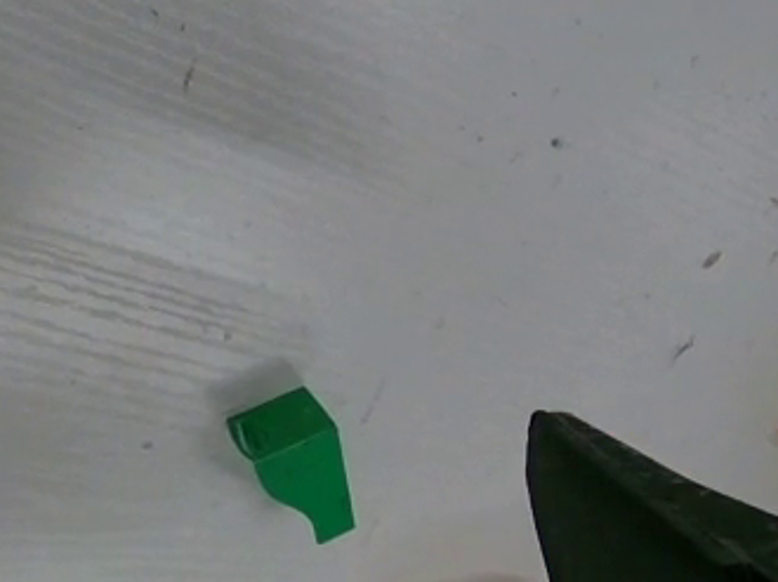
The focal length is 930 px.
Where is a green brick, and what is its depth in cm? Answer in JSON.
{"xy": [291, 460], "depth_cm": 19.0}
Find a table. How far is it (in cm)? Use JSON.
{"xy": [229, 36], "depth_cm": 15.6}
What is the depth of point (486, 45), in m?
0.18
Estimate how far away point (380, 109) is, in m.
0.17
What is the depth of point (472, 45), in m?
0.18
